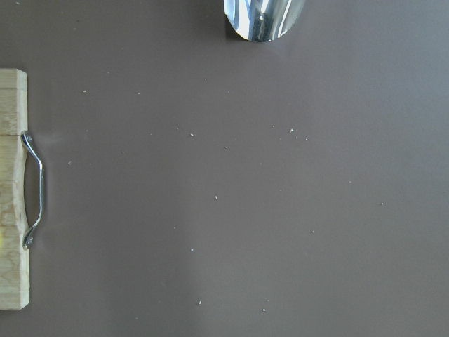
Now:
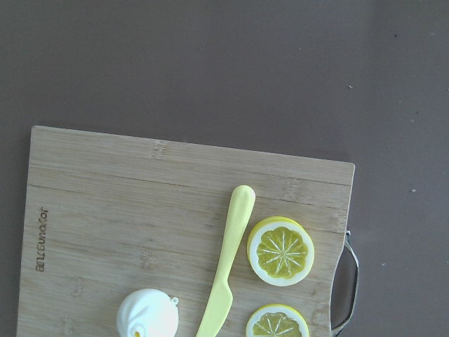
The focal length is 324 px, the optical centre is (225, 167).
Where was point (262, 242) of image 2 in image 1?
out of view
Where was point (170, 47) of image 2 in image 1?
out of view
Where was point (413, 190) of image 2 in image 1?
[85, 91]
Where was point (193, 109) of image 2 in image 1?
out of view
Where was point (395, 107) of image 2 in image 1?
[59, 17]
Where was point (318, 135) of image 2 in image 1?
out of view
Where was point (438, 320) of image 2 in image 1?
[122, 206]
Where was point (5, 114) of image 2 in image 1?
out of view
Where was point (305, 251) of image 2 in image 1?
out of view
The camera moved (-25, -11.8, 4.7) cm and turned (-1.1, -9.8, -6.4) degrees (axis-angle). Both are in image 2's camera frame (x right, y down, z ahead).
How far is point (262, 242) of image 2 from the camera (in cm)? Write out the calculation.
Match in image 1: out of view, so can't triangulate
Estimated depth ≈ 29.7 cm
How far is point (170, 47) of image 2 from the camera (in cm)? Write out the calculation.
Match in image 1: out of view, so can't triangulate
Estimated depth ≈ 33.4 cm
